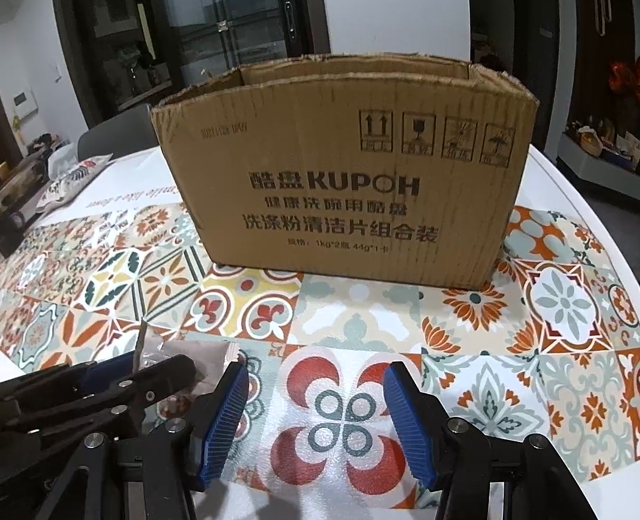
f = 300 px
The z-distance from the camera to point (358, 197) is 17.3 centimeters.
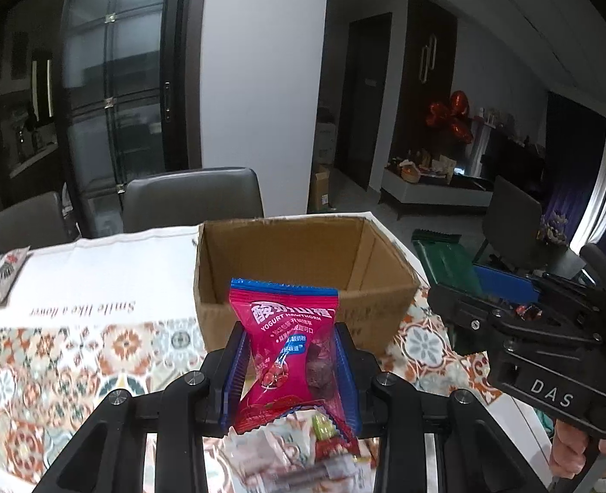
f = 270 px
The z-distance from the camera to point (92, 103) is 90.0 centimeters.
